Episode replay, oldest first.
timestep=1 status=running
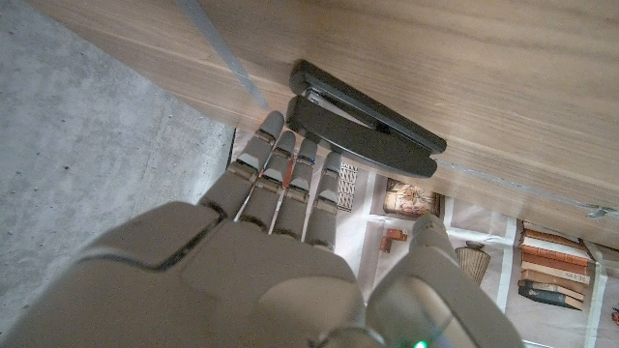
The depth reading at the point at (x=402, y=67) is 126 millimeters.
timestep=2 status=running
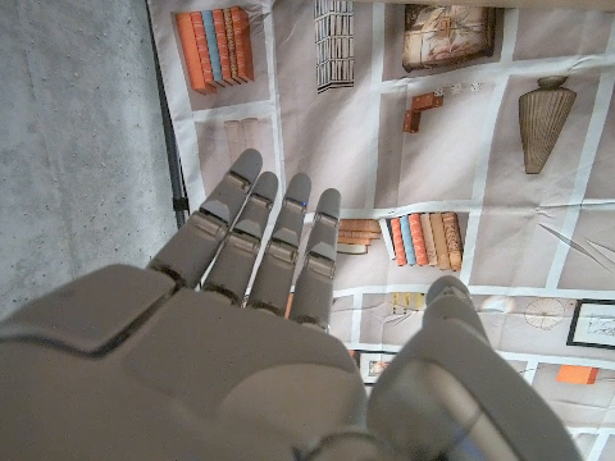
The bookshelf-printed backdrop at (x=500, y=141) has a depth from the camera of 495 millimeters.
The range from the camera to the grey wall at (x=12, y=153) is 345 millimeters.
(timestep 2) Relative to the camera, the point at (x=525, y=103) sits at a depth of 475 millimeters.
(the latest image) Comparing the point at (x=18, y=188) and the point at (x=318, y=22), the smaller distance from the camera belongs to the point at (x=18, y=188).
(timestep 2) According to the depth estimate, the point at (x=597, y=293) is 533 millimeters from the camera.
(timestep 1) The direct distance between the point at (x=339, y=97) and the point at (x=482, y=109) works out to 94 millimeters.
